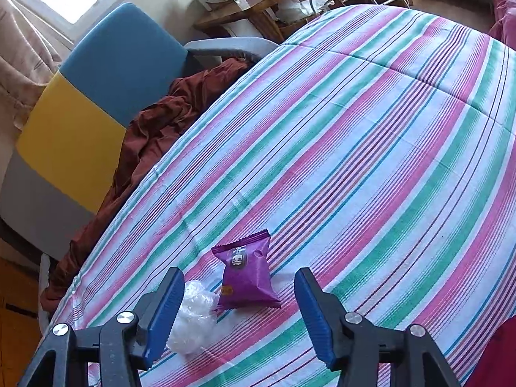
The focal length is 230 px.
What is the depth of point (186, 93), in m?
0.529
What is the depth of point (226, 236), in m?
0.243
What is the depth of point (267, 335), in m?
0.173
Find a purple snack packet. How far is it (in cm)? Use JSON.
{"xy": [246, 282], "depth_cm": 17.7}
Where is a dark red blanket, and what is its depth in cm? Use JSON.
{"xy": [158, 126], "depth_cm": 51.6}
